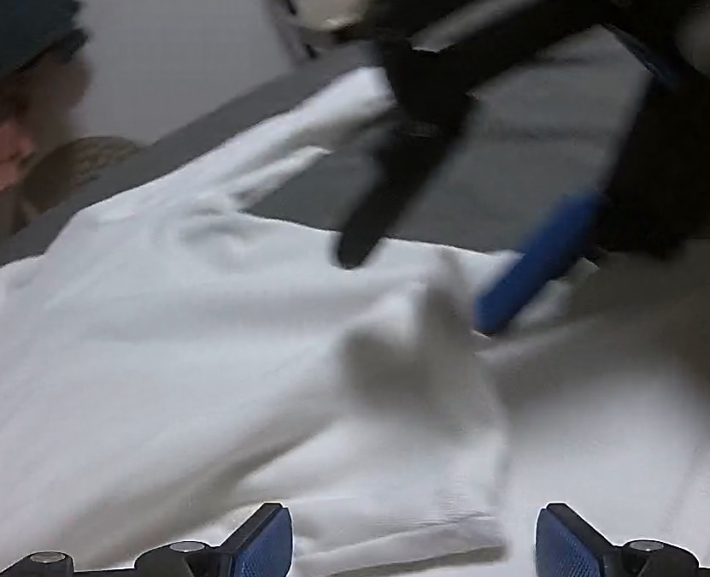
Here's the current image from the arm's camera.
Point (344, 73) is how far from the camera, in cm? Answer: 56.4 cm
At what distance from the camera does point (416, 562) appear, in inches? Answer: 6.2 in
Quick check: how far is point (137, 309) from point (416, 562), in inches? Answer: 9.1 in
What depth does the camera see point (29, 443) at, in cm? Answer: 27.8 cm
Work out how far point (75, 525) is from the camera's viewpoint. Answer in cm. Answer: 22.0 cm
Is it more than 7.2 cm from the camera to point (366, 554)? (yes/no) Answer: yes
